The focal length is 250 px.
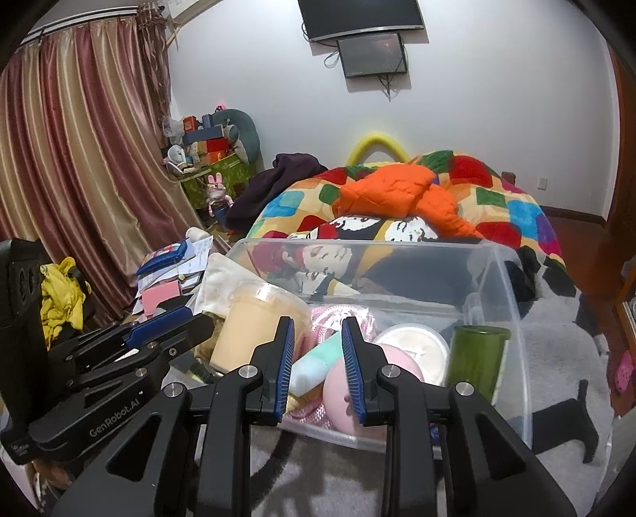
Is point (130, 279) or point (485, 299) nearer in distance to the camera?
point (485, 299)

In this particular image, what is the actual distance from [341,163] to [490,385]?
174.3 centimetres

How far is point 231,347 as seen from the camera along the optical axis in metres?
0.146

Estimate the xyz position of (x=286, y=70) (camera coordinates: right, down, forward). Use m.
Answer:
(-0.185, -1.318, 1.285)

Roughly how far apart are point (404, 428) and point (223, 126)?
1.924 m

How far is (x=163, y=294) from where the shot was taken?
2.076 ft

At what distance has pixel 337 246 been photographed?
0.712ft

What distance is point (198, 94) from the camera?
1516mm

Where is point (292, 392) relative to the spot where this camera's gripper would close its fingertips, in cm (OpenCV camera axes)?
(-1.5, 4.5, 1.2)

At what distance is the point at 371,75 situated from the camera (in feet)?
3.817

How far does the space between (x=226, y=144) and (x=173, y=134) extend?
55.6 cm

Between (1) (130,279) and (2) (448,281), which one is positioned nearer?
(2) (448,281)

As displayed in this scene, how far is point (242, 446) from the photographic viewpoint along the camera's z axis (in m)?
0.048

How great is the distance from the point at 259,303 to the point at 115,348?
0.379ft

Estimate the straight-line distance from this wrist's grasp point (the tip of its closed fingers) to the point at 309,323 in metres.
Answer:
0.048

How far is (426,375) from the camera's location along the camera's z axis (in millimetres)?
144

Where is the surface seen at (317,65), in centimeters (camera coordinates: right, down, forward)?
(2.8, -129.8, 121.4)

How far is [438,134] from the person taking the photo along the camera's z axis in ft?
4.222

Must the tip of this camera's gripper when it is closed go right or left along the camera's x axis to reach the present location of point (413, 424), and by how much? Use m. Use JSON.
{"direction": "right", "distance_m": 0.025}

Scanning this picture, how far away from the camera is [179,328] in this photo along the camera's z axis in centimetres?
13.1

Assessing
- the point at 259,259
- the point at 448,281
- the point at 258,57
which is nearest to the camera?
the point at 448,281

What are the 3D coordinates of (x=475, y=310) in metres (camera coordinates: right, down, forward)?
(0.148, 0.042, 0.187)

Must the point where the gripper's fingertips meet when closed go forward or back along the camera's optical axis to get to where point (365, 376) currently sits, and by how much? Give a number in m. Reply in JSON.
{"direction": "back", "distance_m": 0.055}

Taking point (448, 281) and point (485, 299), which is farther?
point (448, 281)

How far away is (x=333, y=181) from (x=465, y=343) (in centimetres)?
80.5

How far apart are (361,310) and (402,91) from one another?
1.572 m

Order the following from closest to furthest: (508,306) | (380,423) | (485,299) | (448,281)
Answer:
(380,423) → (508,306) → (485,299) → (448,281)
